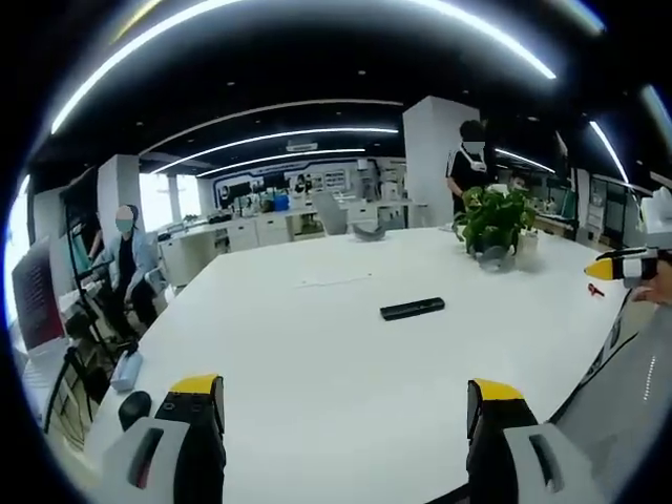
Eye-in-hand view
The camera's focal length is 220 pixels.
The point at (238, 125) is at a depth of 292 centimetres.
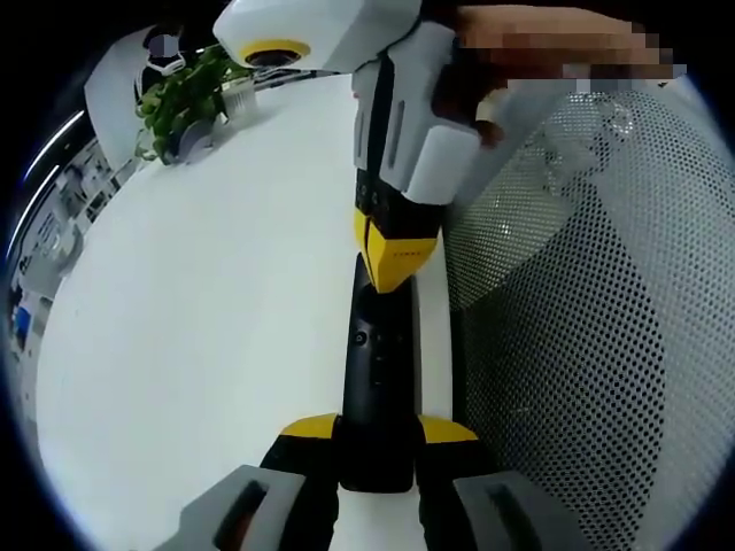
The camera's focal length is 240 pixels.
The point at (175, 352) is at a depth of 14 centimetres.
